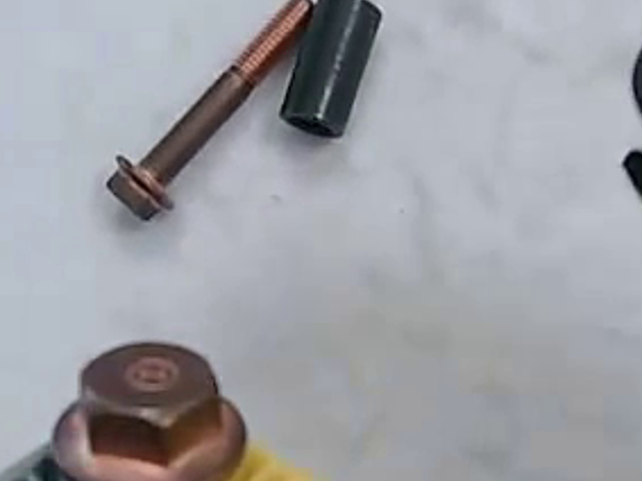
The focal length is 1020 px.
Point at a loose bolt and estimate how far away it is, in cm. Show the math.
Location: (209, 112)
Endpoints: (124, 202), (311, 14)
Span in pixels = √((311 − 124)² + (202 − 14)²) = 265 px
Real span ≈ 7.1 cm
Depth = focal length × real span ÷ span in pixels = 1020 × 7.1 ÷ 265 = 27.3 cm
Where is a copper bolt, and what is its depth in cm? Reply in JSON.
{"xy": [153, 425], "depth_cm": 11.0}
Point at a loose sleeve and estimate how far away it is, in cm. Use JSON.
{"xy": [334, 60], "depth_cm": 26.4}
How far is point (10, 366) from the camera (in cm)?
29.1
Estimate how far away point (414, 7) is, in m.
0.266
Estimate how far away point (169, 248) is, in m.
0.280
